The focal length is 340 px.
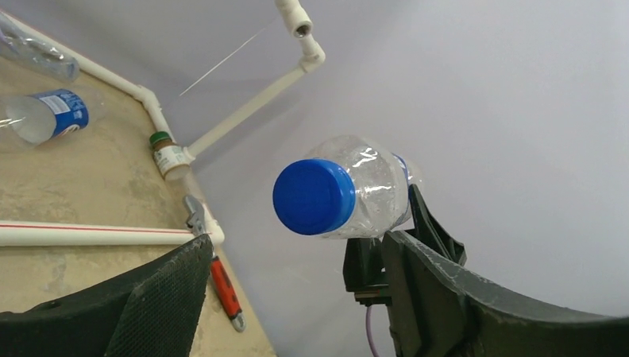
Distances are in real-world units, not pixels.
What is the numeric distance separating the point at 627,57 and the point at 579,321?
791 mm

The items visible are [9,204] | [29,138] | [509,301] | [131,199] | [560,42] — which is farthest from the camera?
[560,42]

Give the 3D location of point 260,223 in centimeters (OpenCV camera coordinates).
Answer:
(-11.8, 10.0, 75.7)

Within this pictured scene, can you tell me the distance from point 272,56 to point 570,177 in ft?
2.181

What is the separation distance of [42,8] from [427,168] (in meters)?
0.717

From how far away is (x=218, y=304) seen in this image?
0.583 meters

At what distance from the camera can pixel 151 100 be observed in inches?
30.63

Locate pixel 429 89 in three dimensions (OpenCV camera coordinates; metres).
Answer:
(0.235, -0.182, 0.695)

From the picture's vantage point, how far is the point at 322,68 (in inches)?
30.60

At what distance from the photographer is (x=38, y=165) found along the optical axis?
435 millimetres

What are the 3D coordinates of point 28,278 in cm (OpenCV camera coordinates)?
(-28.6, 10.0, 34.3)

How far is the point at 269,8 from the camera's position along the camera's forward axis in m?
0.801

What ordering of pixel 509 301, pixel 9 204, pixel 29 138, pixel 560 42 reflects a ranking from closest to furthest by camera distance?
pixel 509 301
pixel 9 204
pixel 29 138
pixel 560 42

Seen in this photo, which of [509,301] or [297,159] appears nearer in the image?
[509,301]

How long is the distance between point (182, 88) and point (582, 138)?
0.865 m

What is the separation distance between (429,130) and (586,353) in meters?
0.674

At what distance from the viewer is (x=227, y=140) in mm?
819

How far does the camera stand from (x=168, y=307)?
9.9 centimetres

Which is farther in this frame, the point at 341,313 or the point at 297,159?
the point at 297,159

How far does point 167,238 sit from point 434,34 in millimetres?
645

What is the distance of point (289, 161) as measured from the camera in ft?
2.501

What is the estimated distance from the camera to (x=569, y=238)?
1.892 feet

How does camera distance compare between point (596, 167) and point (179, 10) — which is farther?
point (179, 10)
